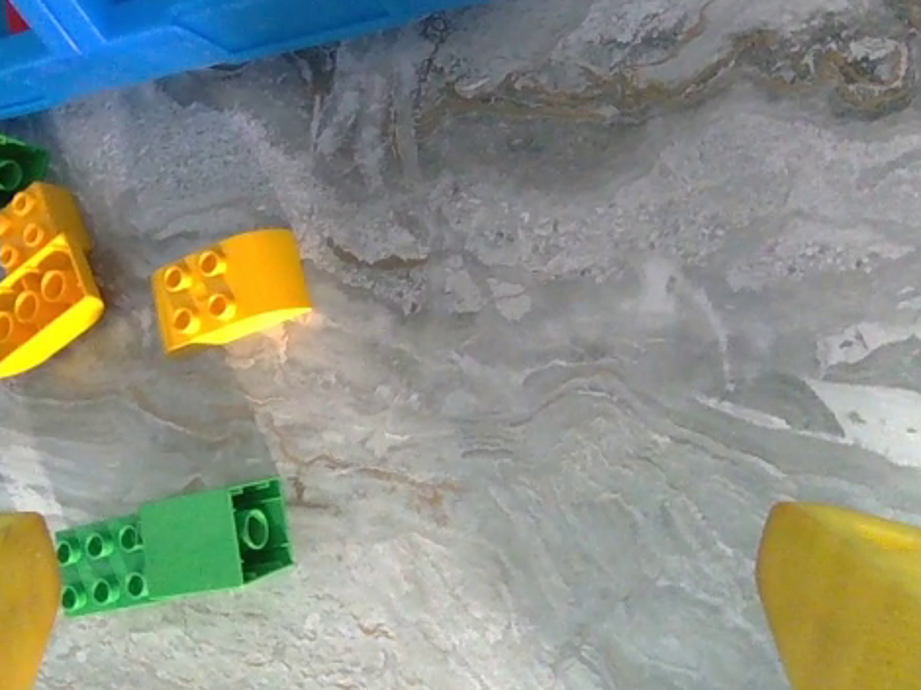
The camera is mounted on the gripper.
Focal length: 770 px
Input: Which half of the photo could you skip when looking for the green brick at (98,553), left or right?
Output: right
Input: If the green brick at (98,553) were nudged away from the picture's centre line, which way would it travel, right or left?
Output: left
